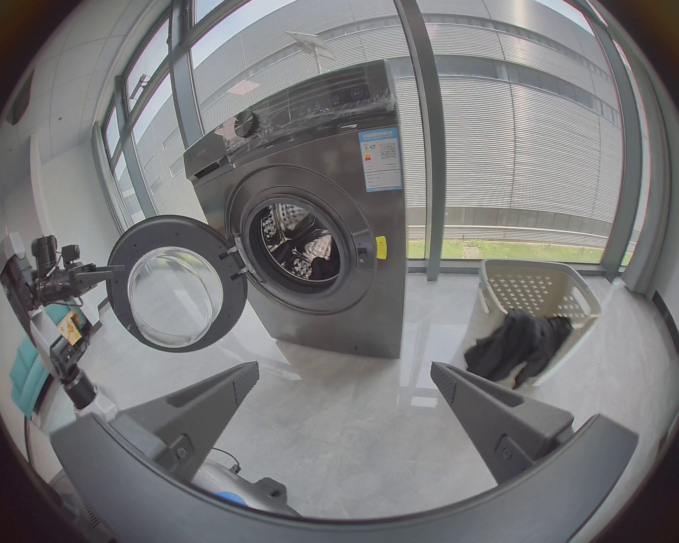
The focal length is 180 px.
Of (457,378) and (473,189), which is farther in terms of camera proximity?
(473,189)

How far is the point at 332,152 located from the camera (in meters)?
0.30

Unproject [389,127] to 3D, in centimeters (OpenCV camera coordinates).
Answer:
(8.5, -23.9, 25.5)

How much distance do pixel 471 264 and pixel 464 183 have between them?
0.48 m

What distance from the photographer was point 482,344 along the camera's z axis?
0.35 metres

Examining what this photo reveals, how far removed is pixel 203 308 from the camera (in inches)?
18.17

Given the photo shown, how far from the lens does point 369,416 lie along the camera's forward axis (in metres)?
0.49

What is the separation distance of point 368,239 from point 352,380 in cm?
52.0

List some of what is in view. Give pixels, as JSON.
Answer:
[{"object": "basket", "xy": [540, 301]}]

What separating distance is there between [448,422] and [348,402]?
0.33 meters

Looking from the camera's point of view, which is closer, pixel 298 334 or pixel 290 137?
pixel 290 137

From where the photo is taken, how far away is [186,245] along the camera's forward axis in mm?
418

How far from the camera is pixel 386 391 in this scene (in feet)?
1.81

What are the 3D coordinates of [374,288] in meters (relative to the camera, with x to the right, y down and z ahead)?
(0.091, 0.046, 0.466)

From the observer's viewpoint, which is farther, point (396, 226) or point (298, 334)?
point (298, 334)

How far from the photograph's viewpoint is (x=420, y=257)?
109.0 centimetres

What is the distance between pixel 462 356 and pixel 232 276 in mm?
865

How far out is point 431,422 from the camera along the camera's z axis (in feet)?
1.41
